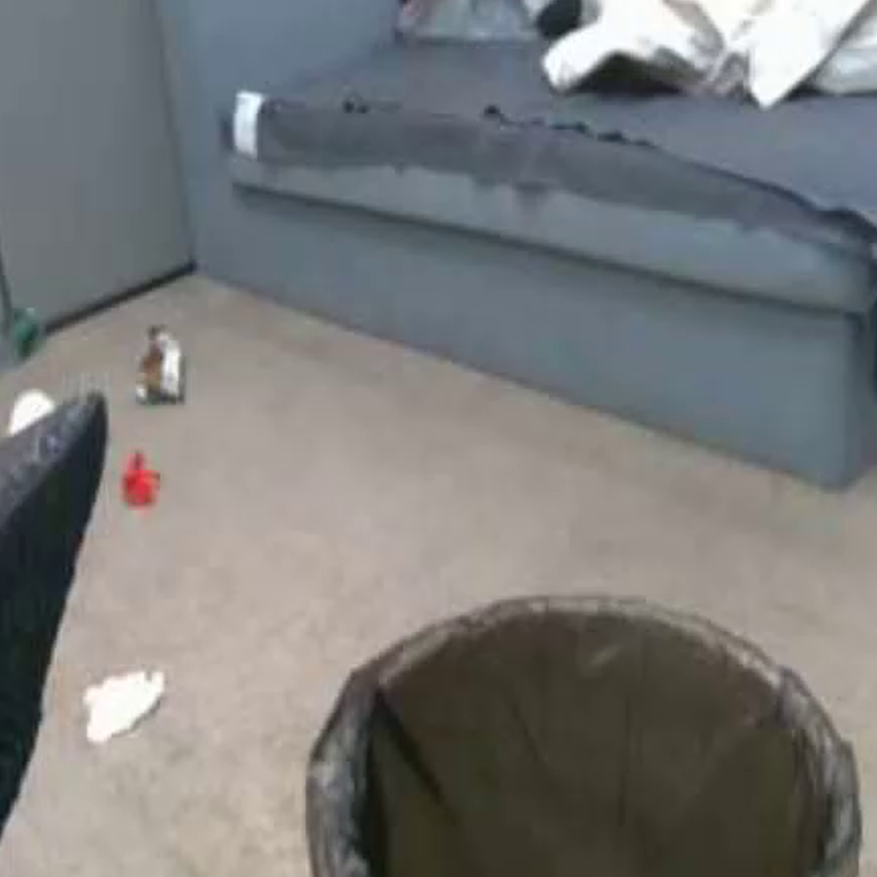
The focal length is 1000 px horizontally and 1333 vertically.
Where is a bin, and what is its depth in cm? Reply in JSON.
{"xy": [586, 847], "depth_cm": 61.1}
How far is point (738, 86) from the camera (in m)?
1.311
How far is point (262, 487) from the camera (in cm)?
132.2
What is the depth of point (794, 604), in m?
0.990
